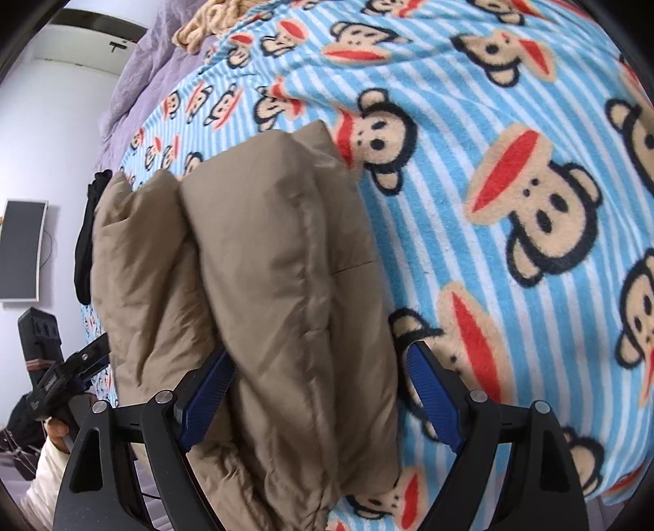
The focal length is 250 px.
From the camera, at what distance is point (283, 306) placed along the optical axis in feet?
0.296

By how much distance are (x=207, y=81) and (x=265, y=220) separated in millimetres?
395

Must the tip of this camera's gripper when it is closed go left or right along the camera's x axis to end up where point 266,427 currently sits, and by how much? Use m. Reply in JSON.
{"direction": "left", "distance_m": 0.027}

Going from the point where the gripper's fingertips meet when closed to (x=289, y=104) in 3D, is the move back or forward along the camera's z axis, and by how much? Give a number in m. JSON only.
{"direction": "forward", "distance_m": 0.062}

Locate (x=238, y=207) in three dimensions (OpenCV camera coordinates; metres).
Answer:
(-0.033, -0.028, 0.094)

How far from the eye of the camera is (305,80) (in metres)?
0.160

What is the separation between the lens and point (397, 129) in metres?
0.126

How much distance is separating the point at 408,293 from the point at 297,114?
175mm

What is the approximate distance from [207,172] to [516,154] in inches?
6.15

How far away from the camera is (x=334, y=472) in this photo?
9.7cm

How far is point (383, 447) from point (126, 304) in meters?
0.164

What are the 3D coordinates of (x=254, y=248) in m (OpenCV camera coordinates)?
(-0.025, -0.011, 0.092)

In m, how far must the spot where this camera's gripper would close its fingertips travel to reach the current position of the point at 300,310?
0.047

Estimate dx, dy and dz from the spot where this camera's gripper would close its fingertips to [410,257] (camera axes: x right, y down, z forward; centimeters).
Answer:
(4.9, -4.8, 0.2)

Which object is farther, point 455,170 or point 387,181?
point 387,181

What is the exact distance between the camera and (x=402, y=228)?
13.4 centimetres

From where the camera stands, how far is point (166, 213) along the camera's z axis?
0.111 m

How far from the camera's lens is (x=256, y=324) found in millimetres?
94

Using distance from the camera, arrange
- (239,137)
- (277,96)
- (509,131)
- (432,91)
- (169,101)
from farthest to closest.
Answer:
(169,101) → (239,137) → (277,96) → (432,91) → (509,131)

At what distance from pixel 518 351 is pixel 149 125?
0.691m

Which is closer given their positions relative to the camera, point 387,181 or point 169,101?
point 387,181

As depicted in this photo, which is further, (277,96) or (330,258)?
(277,96)

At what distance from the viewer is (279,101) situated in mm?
200

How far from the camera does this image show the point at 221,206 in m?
0.098

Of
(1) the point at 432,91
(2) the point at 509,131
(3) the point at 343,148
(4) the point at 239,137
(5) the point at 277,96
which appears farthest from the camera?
(4) the point at 239,137

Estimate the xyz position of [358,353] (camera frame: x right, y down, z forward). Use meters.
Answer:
(0.017, 0.035, 0.111)

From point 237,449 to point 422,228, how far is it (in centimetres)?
16.1
